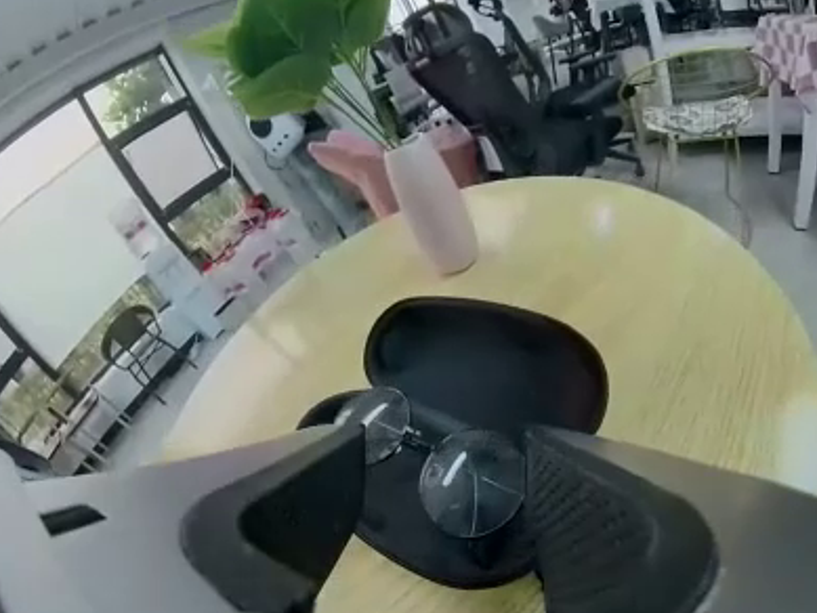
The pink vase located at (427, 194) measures 5.1 cm across.
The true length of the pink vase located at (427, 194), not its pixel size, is 11.9 cm.
